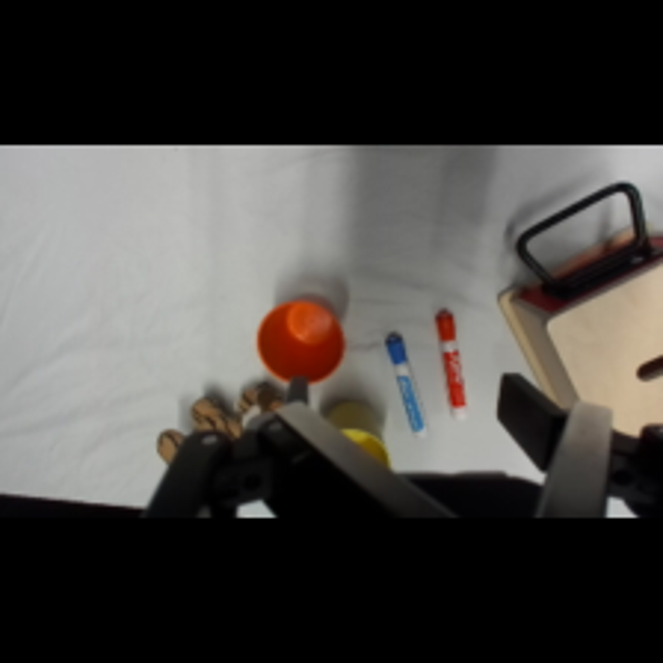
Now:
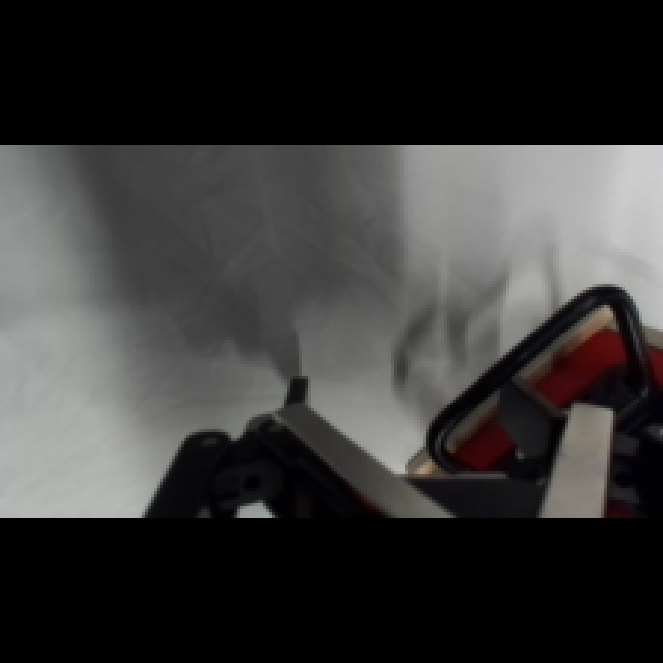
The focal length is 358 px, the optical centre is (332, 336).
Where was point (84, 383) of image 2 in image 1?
[369, 187]
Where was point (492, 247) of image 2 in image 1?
[565, 173]
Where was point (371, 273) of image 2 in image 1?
[500, 171]
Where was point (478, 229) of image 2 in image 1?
[559, 162]
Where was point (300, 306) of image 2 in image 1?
[464, 178]
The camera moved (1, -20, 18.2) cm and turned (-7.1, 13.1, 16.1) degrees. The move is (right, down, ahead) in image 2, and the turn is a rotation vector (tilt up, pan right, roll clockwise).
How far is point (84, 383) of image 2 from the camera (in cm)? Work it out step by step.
Same point in image 1: (369, 187)
Lens distortion: small
Without the rotation = (369, 187) rotated by (7.1, -13.1, -16.1) degrees = (234, 136)
Parallax in y = 136 − 383 = -247 px
Pixels from centre = 136 − 336 = -200 px
Depth = (focal length × move down − pixels from centre × move ahead) ÷ parallax = (358 × (-20) − (-200) × 18.2) ÷ (-247) = (-7160 − (-3640)) ÷ (-247) = -3520 ÷ (-247) = 14.3 cm
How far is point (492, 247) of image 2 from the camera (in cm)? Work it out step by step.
Same point in image 1: (565, 173)
Lens distortion: small
Without the rotation = (565, 173) rotated by (7.1, -13.1, -16.1) degrees = (419, 89)
Parallax in y = 89 − 247 = -158 px
Pixels from centre = 89 − 336 = -247 px
Depth = (focal length × move down − pixels from centre × move ahead) ÷ parallax = (358 × (-20) − (-247) × 18.2) ÷ (-158) = (-7160 − (-4495.4)) ÷ (-158) = -2664.6 ÷ (-158) = 16.9 cm
